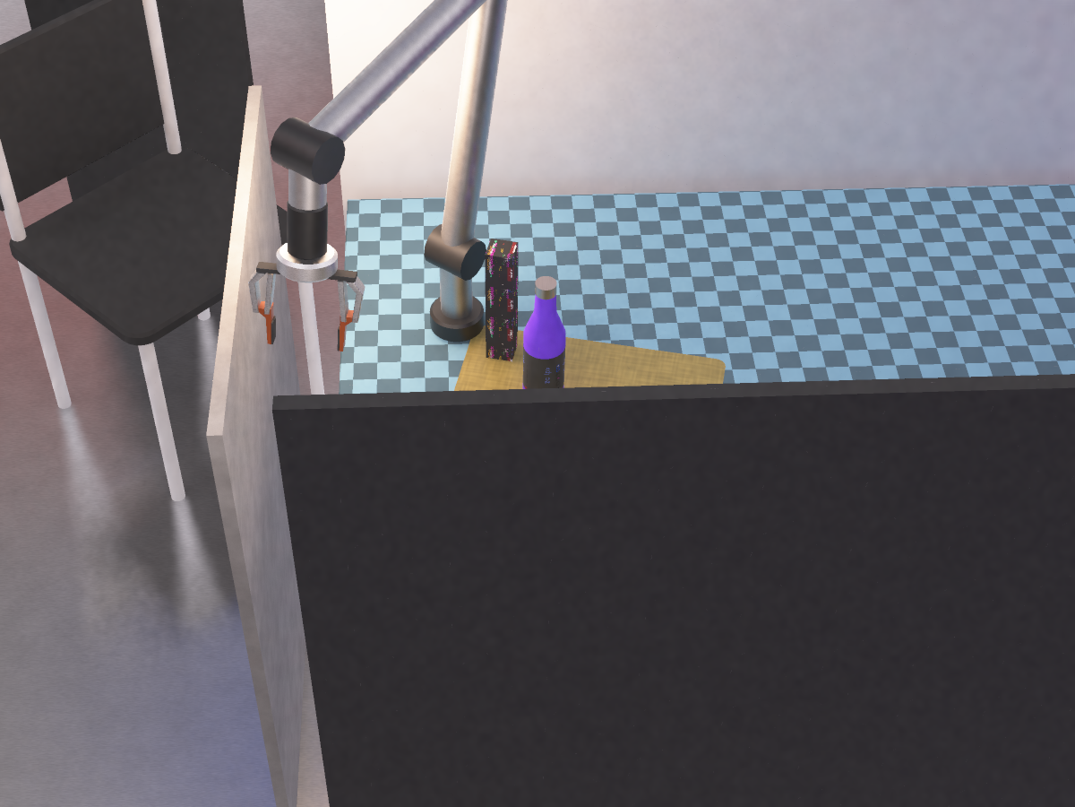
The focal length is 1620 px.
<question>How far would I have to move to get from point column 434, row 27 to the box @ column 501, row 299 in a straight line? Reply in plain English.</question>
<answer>1.4 ft</answer>
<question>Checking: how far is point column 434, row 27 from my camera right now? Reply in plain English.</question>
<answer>Roughly 6.8 ft from the viewpoint.</answer>
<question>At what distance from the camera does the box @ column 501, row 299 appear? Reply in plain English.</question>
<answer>Approximately 7.8 ft.</answer>
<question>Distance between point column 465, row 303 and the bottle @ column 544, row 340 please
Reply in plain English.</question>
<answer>That's roughly 0.7 ft.</answer>
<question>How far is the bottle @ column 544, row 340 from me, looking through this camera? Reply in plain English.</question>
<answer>Approximately 7.4 ft.</answer>
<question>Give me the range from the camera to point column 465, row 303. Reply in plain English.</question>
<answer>Roughly 8.0 ft from the viewpoint.</answer>
